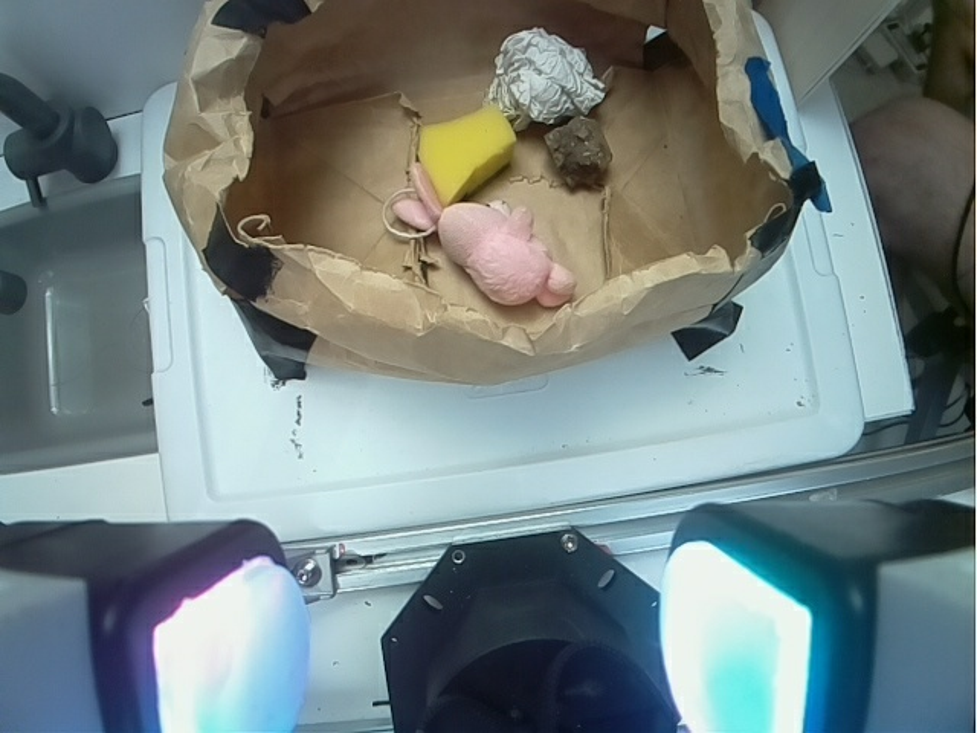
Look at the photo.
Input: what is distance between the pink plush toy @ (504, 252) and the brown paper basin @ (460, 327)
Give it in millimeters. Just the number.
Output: 101
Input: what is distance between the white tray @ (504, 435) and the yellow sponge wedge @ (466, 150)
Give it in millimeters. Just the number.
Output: 157
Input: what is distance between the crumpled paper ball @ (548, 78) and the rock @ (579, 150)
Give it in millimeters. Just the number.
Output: 40
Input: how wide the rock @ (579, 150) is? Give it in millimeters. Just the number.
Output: 30
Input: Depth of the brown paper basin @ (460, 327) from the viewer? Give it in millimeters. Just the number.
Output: 161
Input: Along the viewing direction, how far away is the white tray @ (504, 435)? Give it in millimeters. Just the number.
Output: 285
